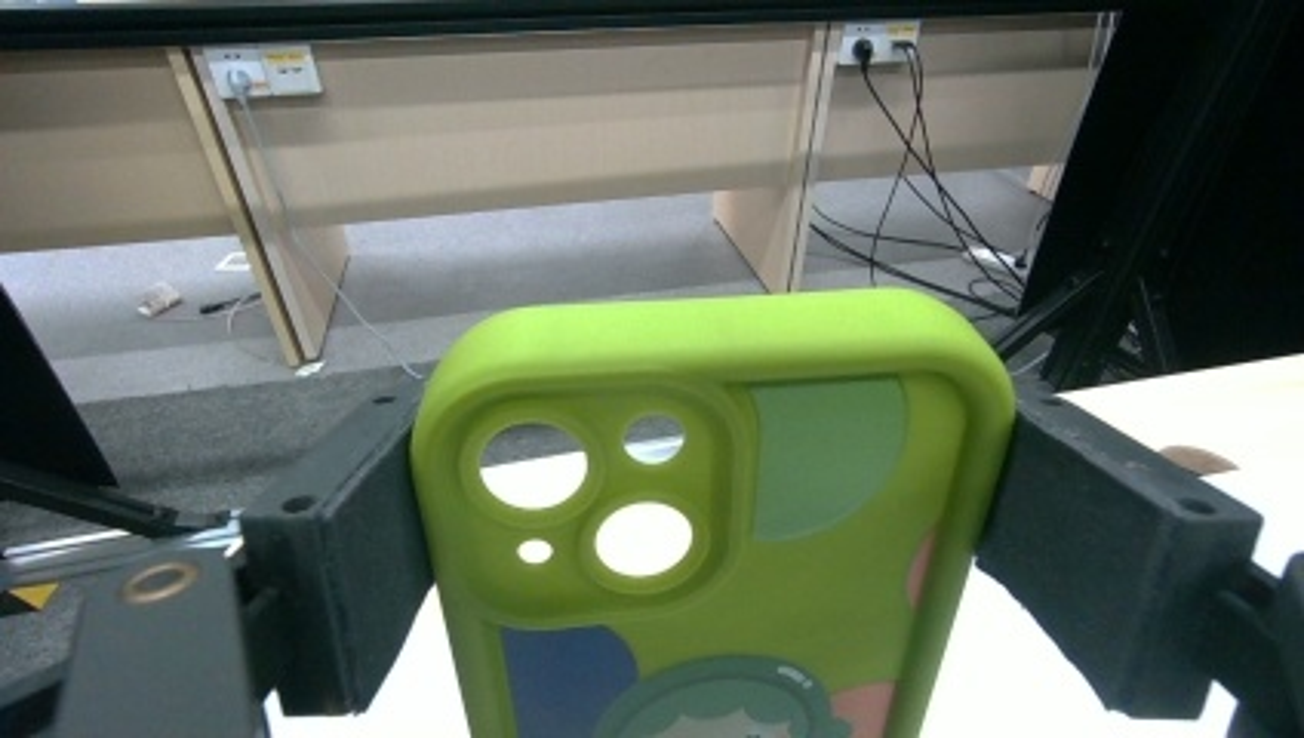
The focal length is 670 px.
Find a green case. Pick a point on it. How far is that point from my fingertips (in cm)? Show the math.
Where the fingertips would meet: at (706, 414), depth ≈ 11.4 cm
Green case: at (699, 591), depth ≈ 9.2 cm
Ahead = object depth - fingertip depth = 9.2 - 11.4 = -2.2 cm
Right of the fingertips ≈ -0.3 cm
Down from the fingertips ≈ 2.3 cm
Total distance = sqrt(ahead^2 + right^2 + down^2) = sqrt((-2.2)^2 + (-0.3)^2 + 2.3^2) = 3.2 cm
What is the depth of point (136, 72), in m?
1.145
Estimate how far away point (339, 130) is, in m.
1.295
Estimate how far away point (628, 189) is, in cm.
151.6
